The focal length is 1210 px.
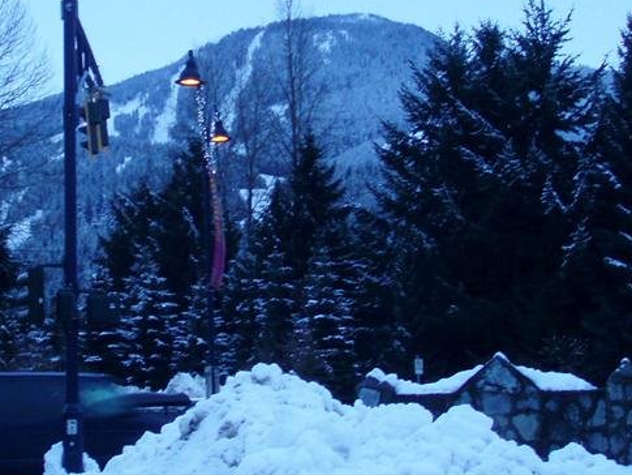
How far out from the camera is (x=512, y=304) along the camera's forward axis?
111ft

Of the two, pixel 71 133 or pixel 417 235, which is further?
pixel 417 235

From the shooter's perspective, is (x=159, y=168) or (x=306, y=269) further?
(x=159, y=168)

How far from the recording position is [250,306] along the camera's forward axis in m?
47.3

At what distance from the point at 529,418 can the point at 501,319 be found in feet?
62.2

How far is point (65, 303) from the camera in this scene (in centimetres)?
1817

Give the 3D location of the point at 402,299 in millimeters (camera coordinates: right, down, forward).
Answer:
(2533, 1840, 36517)

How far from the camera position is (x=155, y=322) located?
1965 inches

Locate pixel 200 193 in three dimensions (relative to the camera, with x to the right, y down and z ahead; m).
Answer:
(-5.13, -1.93, 53.29)

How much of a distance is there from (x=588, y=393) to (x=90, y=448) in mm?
9029

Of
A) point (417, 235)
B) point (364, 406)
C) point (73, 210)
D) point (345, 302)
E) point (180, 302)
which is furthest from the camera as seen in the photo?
point (180, 302)

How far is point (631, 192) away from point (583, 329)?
3.84m

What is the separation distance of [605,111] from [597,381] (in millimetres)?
7963

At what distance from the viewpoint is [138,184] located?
61374 millimetres

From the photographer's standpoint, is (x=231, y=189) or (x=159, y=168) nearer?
(x=231, y=189)

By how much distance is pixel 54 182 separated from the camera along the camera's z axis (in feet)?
161

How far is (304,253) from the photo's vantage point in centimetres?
4824

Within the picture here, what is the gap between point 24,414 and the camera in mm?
18754

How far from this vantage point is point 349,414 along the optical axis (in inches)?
480

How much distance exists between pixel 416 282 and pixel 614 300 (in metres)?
6.08

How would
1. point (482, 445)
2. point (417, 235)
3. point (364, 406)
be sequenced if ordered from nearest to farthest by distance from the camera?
point (482, 445)
point (364, 406)
point (417, 235)

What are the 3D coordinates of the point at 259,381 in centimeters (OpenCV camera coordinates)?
(-67, 171, 1440)

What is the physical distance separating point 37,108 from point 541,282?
970 inches
